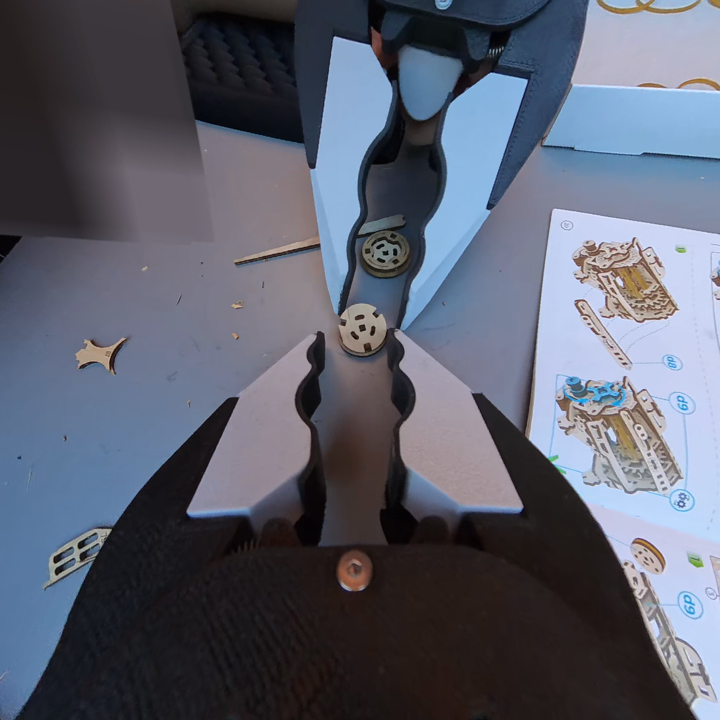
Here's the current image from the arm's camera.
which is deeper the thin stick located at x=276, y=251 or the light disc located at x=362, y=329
thin stick
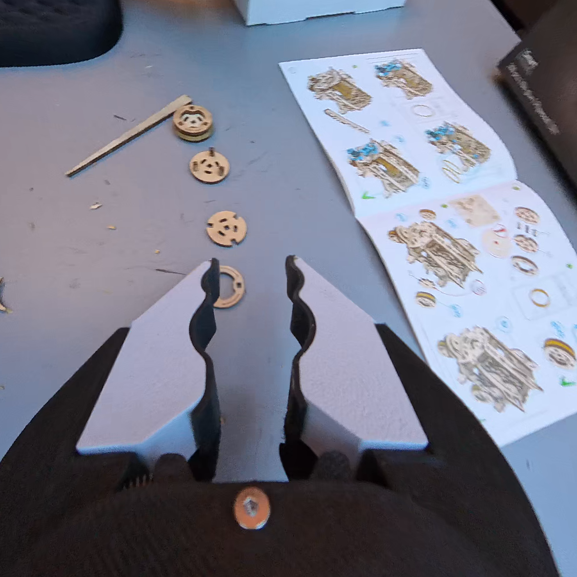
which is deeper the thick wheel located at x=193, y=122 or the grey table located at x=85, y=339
thick wheel
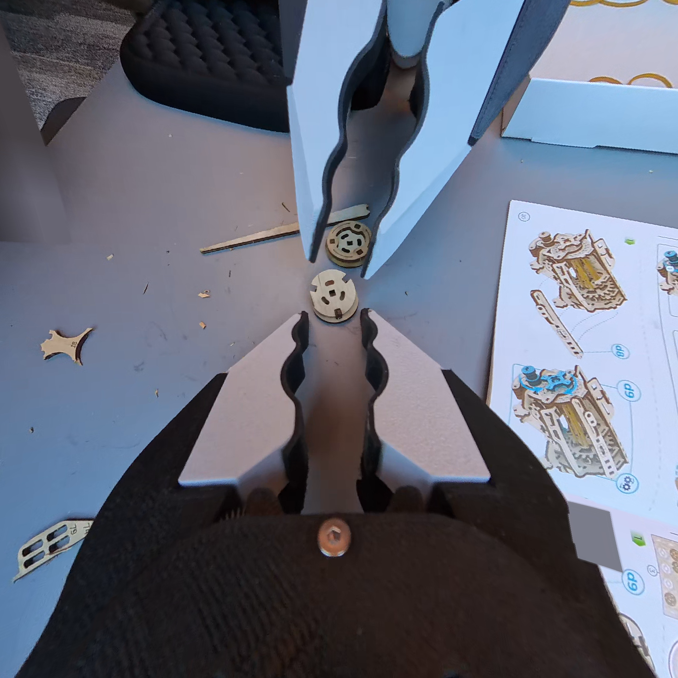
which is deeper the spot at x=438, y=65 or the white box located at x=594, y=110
white box located at x=594, y=110
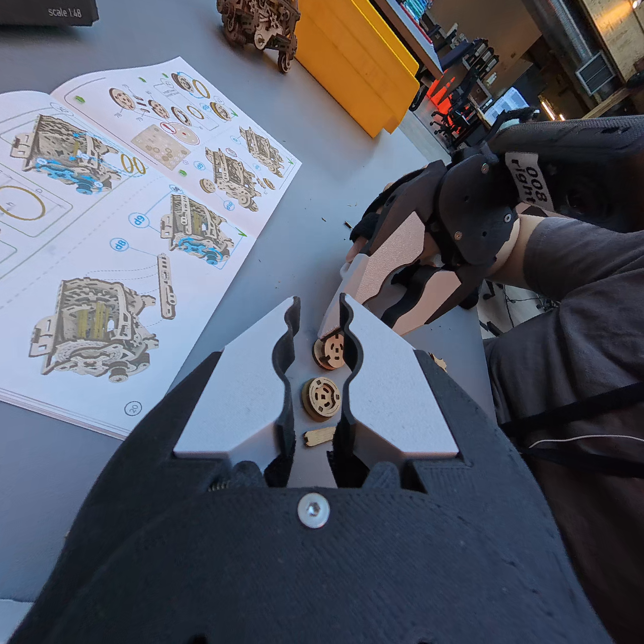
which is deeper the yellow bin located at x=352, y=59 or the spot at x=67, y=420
yellow bin located at x=352, y=59
